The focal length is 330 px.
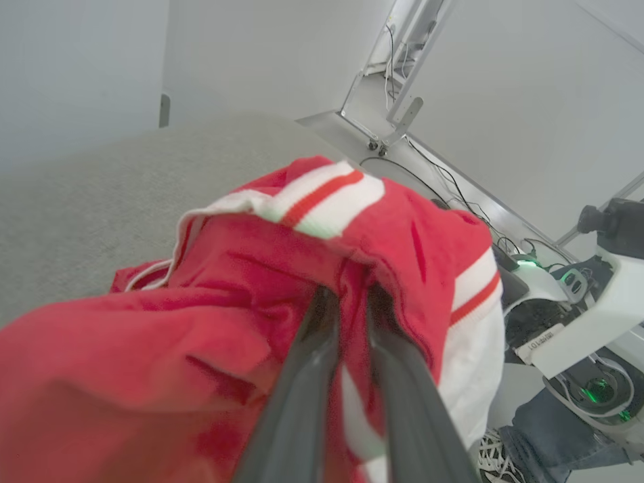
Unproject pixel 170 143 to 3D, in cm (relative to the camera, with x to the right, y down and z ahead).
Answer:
(-17.7, -11.5, 40.5)

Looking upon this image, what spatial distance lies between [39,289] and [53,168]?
139 mm

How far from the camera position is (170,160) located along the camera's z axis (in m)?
0.38

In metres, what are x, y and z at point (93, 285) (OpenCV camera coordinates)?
(-0.167, 0.032, 0.259)

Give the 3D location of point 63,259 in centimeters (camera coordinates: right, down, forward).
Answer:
(-19.3, 1.4, 26.5)

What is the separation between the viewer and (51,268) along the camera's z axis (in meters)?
0.26

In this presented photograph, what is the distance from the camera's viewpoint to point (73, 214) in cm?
29.6

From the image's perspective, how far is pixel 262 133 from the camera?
0.49 m

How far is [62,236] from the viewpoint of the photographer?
10.95 inches

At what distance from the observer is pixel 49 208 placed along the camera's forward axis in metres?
0.29

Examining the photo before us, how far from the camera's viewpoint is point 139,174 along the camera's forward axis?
0.35 metres

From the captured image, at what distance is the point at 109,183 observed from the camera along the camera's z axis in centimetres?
33.1

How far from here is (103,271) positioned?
268 mm

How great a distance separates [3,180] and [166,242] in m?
0.15
